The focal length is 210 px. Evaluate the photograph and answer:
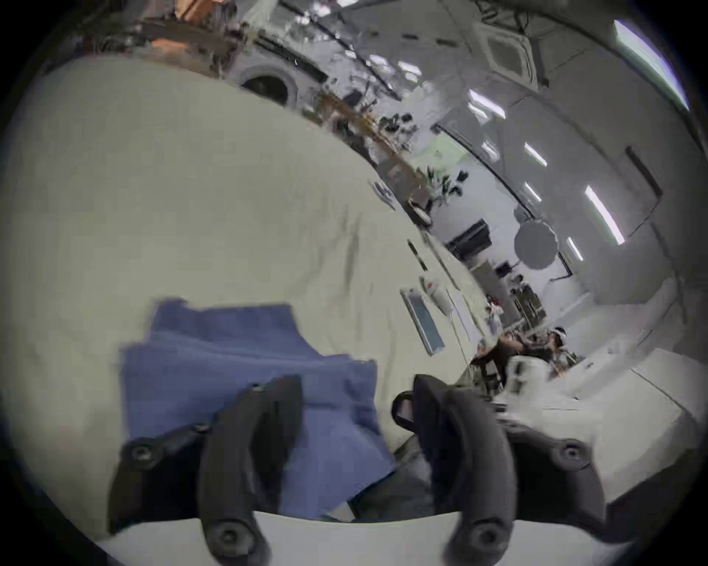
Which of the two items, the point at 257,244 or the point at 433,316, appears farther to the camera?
the point at 433,316

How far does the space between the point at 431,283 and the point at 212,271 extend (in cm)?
53.7

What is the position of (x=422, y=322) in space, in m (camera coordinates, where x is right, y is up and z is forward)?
(0.153, -0.089, 0.452)

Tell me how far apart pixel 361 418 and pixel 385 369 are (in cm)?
10.3

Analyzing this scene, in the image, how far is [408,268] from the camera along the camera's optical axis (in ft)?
1.98

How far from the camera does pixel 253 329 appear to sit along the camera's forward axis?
7.57 inches

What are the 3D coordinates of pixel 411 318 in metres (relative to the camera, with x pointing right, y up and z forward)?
(0.125, -0.076, 0.442)

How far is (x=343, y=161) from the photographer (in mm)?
861

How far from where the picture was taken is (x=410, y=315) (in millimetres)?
448

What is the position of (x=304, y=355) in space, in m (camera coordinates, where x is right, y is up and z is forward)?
(-0.055, -0.079, 0.220)

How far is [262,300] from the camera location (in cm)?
21.6

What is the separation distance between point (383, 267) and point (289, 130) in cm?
63.1

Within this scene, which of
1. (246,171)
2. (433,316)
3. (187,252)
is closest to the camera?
(187,252)

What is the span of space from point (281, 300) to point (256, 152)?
1.189 ft

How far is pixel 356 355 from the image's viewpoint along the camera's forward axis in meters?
0.27

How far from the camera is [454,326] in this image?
596 mm

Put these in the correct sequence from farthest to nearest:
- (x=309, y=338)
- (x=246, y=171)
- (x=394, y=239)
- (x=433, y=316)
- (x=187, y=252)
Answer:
(x=394, y=239) → (x=433, y=316) → (x=246, y=171) → (x=309, y=338) → (x=187, y=252)

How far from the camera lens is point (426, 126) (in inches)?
213.90

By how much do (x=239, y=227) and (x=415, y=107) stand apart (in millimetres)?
7394

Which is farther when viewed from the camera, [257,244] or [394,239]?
[394,239]

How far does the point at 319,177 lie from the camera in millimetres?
536

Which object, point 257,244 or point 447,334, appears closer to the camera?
point 257,244

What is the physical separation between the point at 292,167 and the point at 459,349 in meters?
0.66
